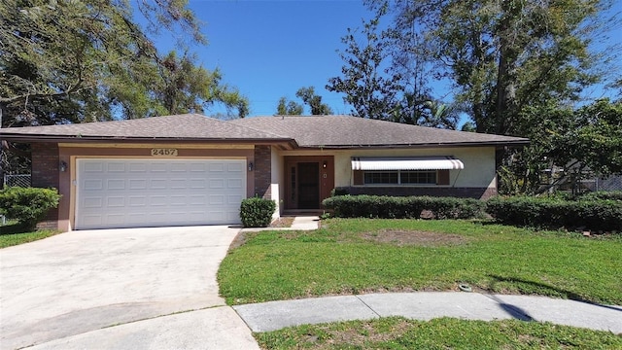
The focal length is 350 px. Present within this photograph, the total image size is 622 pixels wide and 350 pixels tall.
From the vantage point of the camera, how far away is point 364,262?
6.94 m

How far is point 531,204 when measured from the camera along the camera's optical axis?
11.0 metres

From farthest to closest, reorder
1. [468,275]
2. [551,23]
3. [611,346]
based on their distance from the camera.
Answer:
[551,23]
[468,275]
[611,346]

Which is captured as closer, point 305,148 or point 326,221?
point 326,221

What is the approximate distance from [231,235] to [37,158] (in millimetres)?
7196

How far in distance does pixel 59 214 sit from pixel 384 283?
11303mm

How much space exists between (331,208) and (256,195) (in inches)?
127

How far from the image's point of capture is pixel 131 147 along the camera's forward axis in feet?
40.3

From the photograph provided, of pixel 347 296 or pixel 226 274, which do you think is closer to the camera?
pixel 347 296

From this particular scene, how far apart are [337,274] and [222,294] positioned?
6.54 ft

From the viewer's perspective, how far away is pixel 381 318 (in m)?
4.38

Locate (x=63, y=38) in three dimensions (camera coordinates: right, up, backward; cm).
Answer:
(-1188, 656, -1689)

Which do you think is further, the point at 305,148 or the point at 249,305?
the point at 305,148

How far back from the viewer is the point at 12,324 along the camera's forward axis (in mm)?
4539

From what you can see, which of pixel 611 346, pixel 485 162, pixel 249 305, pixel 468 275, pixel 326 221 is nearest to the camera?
pixel 611 346

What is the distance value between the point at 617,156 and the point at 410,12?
16.4 meters

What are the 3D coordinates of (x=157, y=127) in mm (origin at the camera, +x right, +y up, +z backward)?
(-5708, 1758, -13109)

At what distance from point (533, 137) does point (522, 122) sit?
316 cm

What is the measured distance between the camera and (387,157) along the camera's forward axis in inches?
634

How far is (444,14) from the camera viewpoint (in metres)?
23.2

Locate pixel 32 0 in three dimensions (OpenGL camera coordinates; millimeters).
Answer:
(-13107, 8212, -16547)

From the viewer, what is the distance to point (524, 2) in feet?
65.5

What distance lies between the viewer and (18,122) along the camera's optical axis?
21.1 metres
